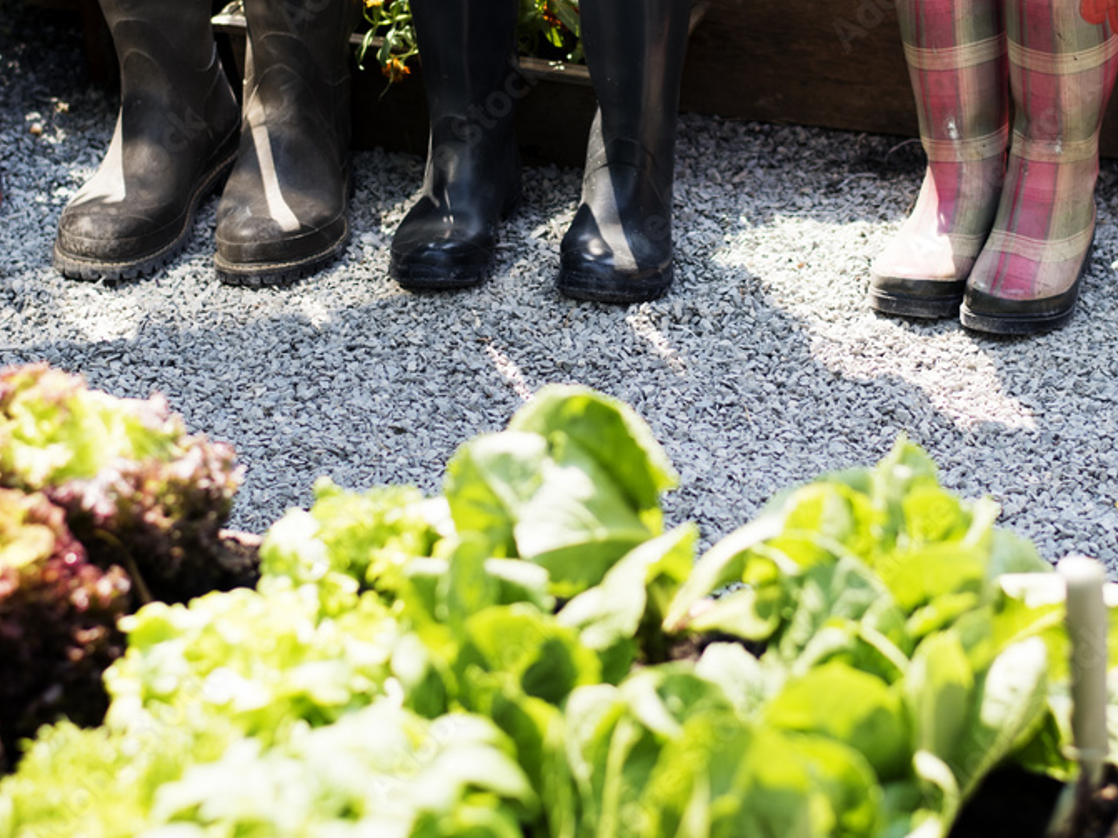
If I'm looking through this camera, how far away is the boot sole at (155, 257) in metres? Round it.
About 2.2 meters.
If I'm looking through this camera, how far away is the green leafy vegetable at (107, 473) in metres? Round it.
About 1.3 meters.
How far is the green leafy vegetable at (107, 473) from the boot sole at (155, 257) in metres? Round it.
About 0.8 meters.
